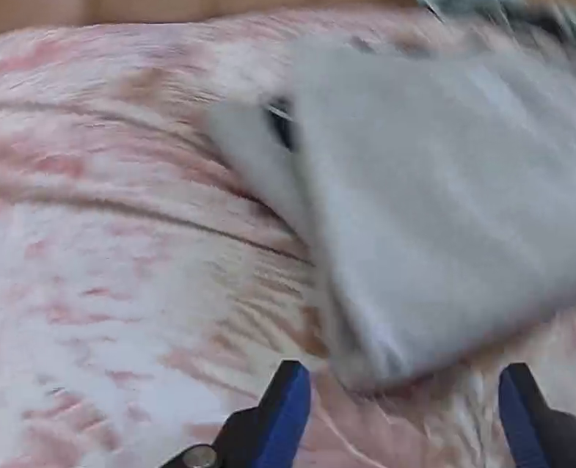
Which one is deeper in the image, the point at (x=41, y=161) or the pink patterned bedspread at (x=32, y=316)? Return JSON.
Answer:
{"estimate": "point at (x=41, y=161)"}
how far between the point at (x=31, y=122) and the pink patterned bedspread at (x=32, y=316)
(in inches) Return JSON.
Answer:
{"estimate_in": 5.1}
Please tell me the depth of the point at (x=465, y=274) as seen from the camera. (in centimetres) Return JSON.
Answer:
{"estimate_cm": 17.3}
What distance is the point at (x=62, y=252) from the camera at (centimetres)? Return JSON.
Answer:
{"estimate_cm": 16.7}
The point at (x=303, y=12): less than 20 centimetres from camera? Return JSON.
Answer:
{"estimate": false}
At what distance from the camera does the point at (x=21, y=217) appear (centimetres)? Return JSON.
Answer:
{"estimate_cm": 17.4}
